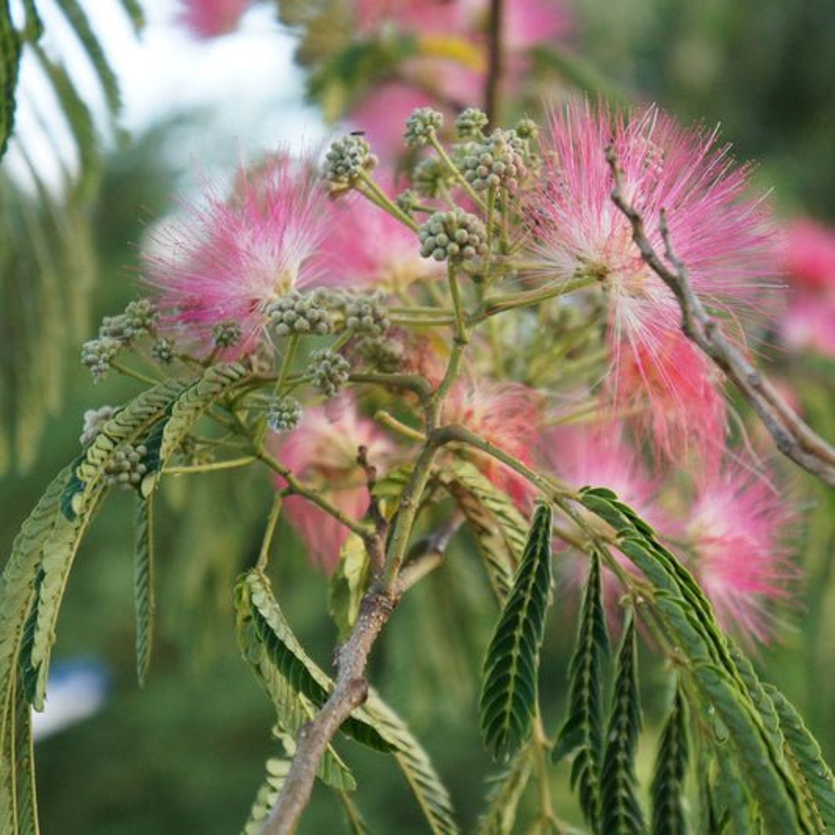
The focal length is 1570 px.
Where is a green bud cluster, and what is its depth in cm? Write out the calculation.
Location: (453, 237)
Opposite edges: (419, 237), (486, 237)
Apparent size = 486 - 419 = 67 px
Real size ≈ 1.2 cm
Distance from the camera = focal length · real size / apparent size = 1570 · 1.2 / 67 = 28.1 cm
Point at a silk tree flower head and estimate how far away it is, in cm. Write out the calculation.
Location: (619, 268)
Opposite edges: (603, 105), (704, 447)
Apparent size = √((704 - 603)² + (447 - 105)²) = 357 px
Real size ≈ 6.8 cm
Distance from the camera = focal length · real size / apparent size = 1570 · 6.8 / 357 = 29.9 cm
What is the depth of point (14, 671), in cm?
26.2
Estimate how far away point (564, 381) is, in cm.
37.2
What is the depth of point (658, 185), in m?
0.293
